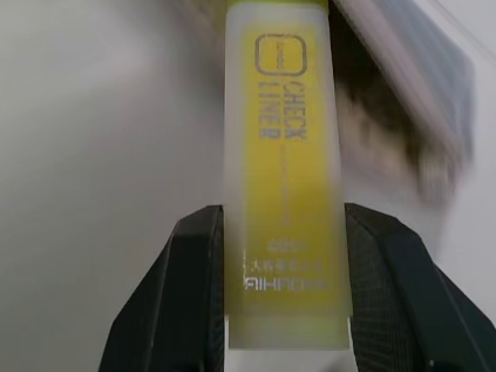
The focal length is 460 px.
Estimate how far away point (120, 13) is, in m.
0.18
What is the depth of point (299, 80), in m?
0.10
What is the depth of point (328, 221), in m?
0.09
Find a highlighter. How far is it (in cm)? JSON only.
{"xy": [284, 146], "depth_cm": 9.6}
